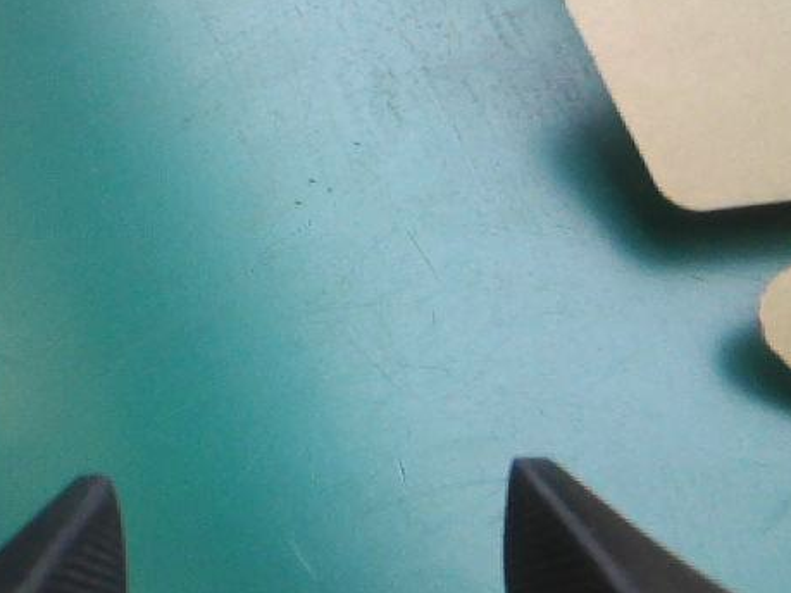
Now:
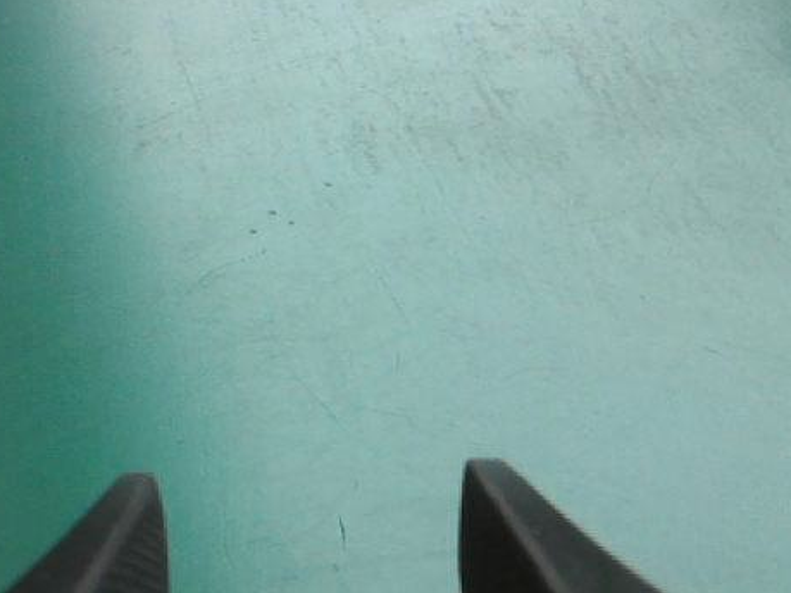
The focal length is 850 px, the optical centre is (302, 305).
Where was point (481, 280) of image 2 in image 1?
[499, 230]
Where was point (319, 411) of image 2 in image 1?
[373, 370]
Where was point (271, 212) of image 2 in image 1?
[311, 181]
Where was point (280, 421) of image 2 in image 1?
[343, 383]
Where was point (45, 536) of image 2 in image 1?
[181, 496]
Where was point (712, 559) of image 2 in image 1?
[690, 466]
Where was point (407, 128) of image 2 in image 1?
[423, 70]
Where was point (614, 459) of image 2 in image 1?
[613, 389]
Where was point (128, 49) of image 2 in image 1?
[153, 8]
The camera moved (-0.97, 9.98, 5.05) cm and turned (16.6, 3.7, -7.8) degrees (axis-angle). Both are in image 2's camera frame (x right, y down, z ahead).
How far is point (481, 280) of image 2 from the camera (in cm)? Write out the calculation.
In image 1: (499, 230)
Lens distortion: small
Without the rotation = (499, 230) rotated by (-16.6, -3.7, 7.8) degrees = (437, 502)
Shift in y = 502 - 280 = 222 px
Pixels from centre = 502 - 305 = 197 px
Depth = (focal length * move down - pixels from centre * move ahead) / shift = (850 * 9.98 - 197 * 5.05) / 222 = (8483 - 994.85) / 222 = 7488.15 / 222 = 33.7 cm
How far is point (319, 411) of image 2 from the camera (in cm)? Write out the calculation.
In image 1: (373, 370)
Lens distortion: small
Without the rotation = (373, 370) rotated by (-16.6, -3.7, 7.8) degrees = (293, 636)
Shift in y = 636 - 411 = 225 px
Pixels from centre = 636 - 305 = 331 px
Depth = (focal length * move down - pixels from centre * move ahead) / shift = (850 * 9.98 - 331 * 5.05) / 225 = (8483 - 1671.55) / 225 = 6811.45 / 225 = 30.3 cm
